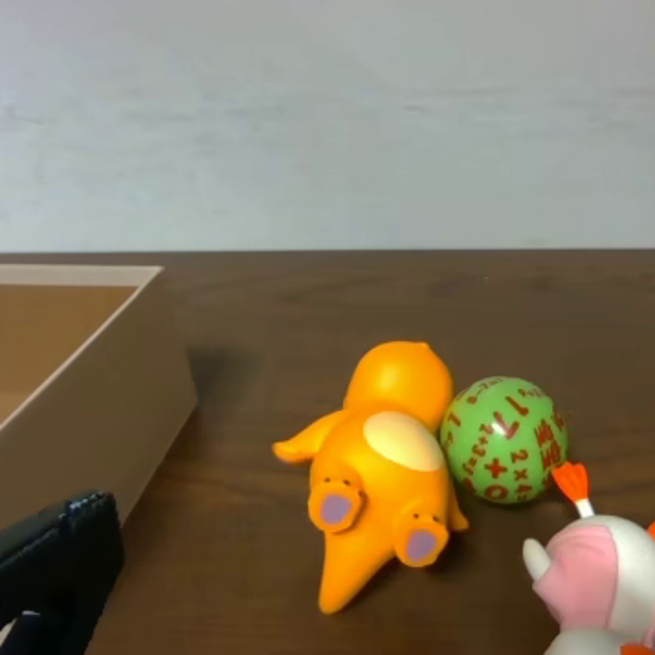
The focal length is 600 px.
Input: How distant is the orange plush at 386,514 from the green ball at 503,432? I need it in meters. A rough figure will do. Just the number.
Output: 0.07
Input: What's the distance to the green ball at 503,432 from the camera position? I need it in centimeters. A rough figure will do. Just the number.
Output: 28
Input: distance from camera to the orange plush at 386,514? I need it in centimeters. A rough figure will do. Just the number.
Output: 24
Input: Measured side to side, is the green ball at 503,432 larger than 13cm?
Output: No
